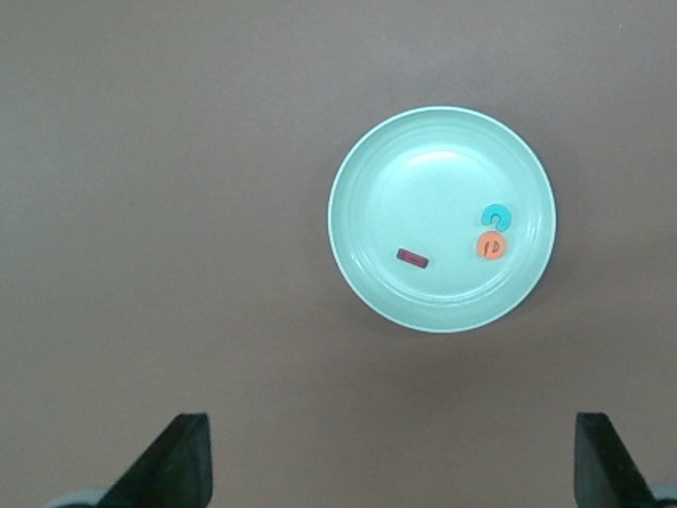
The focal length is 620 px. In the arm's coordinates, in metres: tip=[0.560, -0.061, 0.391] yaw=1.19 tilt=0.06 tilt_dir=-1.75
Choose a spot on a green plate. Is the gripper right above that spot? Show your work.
Green plate: pixel (416, 185)
Spot straight below the gripper: (446, 218)
Gap right in the image ≈ -0.026 m
Gap up in the image ≈ 0.030 m
Image right, in the arm's axes = (cos(yaw), sin(yaw)) = (cos(1.19), sin(1.19)) = (0.372, 0.928)
Image up, in the arm's axes = (-sin(yaw), cos(yaw)) = (-0.928, 0.372)
Move = gap right · image right + gap up · image up = -0.026 · (0.372, 0.928) + 0.030 · (-0.928, 0.372) = (-0.038, -0.013) m
Target = tip + move = (0.560, -0.061) + (-0.038, -0.013) = (0.522, -0.074) m
Length of the move = √((-0.038)² + (-0.013)²) = 0.040 m
Lined up (within 0.02 m)? 0.040 ≥ 0.02, so no
